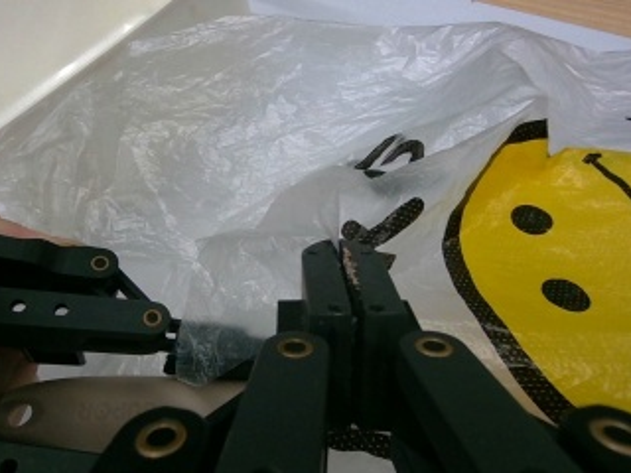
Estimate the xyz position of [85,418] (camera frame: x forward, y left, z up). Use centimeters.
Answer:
(11.6, 6.4, -5.1)

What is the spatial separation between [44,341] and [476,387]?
11.3cm

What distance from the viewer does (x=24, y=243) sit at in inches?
4.53

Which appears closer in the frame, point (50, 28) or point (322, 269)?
point (322, 269)

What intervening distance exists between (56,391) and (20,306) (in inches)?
1.10

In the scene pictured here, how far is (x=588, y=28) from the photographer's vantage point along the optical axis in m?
0.303

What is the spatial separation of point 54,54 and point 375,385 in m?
0.419

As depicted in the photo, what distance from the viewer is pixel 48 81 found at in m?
0.367

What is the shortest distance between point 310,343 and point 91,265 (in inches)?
3.37

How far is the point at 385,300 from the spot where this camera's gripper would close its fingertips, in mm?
34

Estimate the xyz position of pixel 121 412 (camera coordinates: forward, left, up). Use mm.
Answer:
(121, 56, -51)

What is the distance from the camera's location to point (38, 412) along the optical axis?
11.3 cm

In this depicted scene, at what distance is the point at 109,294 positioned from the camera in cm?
12.8

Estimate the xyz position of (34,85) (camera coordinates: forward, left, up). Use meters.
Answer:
(0.363, 0.248, 0.133)

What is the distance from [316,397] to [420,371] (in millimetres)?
16

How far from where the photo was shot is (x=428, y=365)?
6.4 cm

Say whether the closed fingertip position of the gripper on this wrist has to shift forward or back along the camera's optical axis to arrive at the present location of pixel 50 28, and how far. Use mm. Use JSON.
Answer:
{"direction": "forward", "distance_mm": 240}

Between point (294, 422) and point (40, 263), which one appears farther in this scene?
point (40, 263)

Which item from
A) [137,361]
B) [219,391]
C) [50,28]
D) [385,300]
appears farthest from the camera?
[50,28]

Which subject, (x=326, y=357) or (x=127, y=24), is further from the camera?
(x=127, y=24)

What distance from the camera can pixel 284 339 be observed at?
70 mm

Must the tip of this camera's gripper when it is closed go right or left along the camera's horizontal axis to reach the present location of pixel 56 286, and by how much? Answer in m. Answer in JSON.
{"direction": "left", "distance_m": 0.080}

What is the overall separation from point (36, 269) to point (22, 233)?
0.019 m

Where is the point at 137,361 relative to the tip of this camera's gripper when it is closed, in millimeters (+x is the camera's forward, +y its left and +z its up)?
(75, 83, -50)

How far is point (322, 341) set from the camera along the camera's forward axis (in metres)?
0.070

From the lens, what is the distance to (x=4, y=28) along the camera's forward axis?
12.99 inches

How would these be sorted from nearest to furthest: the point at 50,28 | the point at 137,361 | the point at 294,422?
the point at 294,422, the point at 137,361, the point at 50,28
